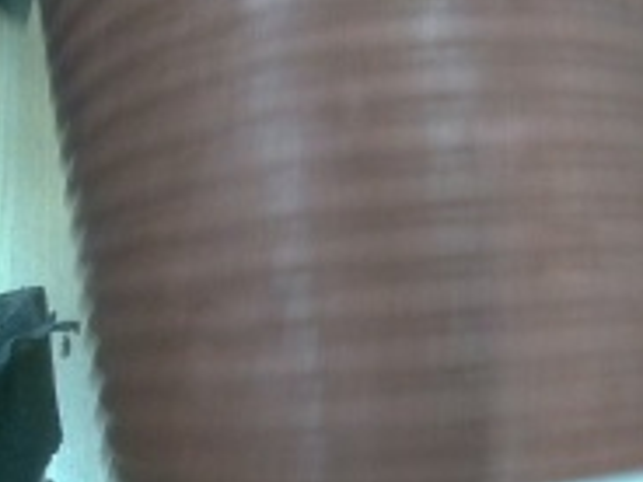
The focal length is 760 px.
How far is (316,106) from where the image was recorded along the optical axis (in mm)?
55

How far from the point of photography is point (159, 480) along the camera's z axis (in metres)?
0.073

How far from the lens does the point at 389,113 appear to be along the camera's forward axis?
55 mm

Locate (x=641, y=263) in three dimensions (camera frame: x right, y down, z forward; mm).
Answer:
(25, 2, 61)

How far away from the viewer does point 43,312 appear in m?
0.090

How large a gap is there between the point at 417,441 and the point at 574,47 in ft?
0.105

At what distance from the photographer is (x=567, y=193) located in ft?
0.190

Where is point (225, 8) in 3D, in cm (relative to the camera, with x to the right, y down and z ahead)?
(-0.7, -1.7, 5.6)

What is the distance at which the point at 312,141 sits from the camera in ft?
0.179

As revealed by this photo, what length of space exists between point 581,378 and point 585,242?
10 mm

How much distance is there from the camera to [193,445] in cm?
6.9

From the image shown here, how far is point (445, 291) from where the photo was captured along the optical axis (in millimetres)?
55

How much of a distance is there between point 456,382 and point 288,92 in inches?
0.94

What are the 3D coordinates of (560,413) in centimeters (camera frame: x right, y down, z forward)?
(1.8, 1.3, 5.6)

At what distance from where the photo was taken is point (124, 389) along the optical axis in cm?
7.5
